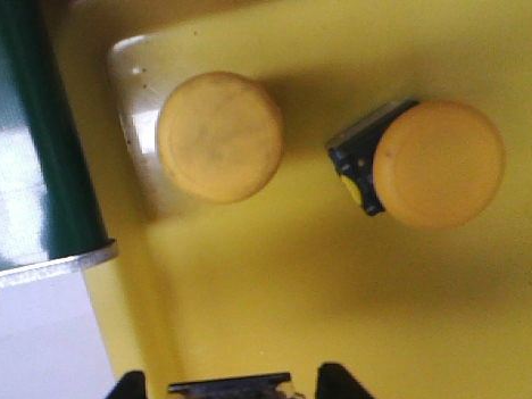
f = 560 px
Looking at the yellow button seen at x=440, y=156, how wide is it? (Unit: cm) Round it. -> 4 cm
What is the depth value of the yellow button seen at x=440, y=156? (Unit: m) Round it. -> 0.17 m
